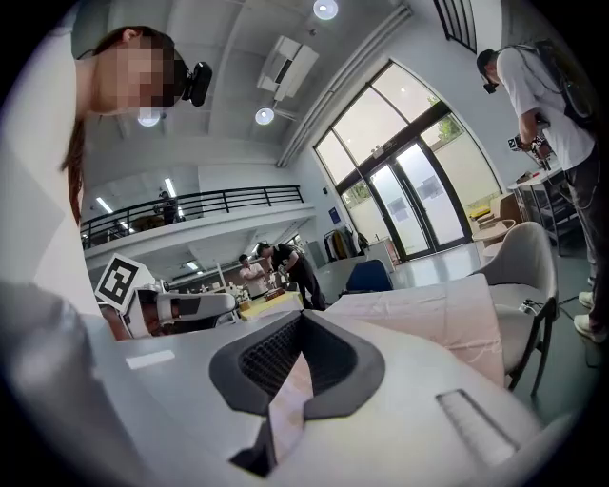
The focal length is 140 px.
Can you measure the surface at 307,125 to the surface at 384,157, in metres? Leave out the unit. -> 2.538
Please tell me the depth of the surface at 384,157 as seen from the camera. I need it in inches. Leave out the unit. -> 114.8
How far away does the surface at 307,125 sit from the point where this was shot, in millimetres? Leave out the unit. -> 3727
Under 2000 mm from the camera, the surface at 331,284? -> No
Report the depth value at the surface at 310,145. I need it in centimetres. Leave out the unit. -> 436.2
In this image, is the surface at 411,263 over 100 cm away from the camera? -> Yes
